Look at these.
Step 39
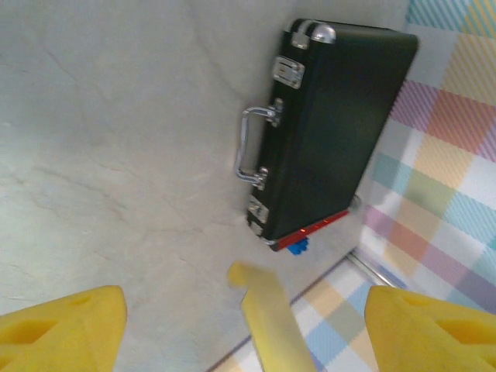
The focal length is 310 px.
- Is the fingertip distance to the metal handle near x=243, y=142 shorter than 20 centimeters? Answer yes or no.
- no
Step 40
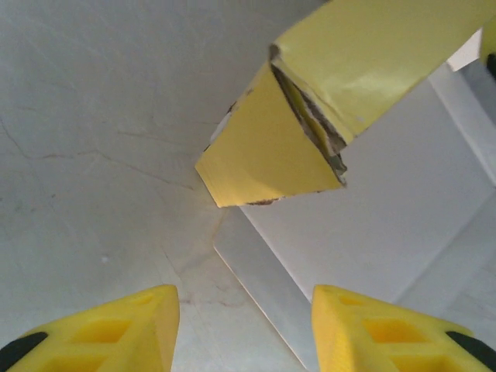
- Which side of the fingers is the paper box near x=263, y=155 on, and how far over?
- For the paper box near x=263, y=155: 0.5 centimeters to the right.
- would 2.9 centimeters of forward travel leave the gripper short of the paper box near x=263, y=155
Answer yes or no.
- no
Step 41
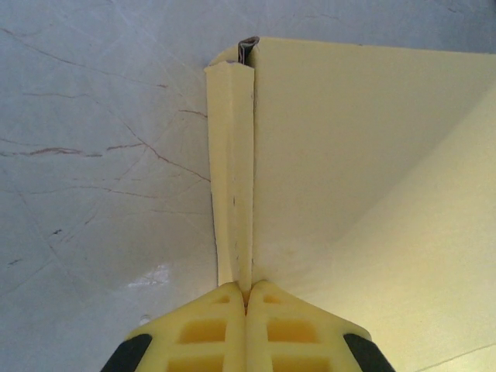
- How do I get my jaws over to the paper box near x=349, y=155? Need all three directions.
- The fingertips need to go 3.3 centimeters to the right, 3.9 centimeters up and 2.3 centimeters forward.
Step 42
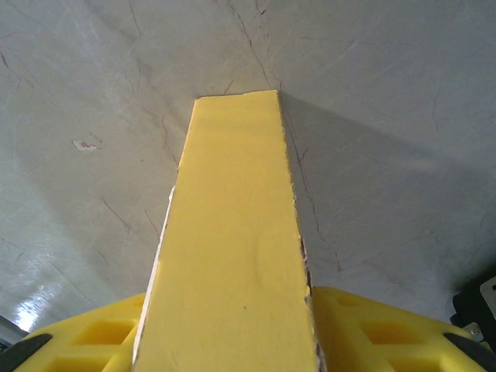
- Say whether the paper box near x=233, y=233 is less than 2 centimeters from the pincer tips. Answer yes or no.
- no
